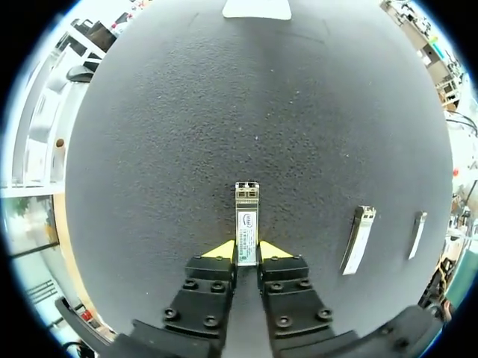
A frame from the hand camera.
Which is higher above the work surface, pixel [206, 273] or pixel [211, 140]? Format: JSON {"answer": "pixel [206, 273]"}
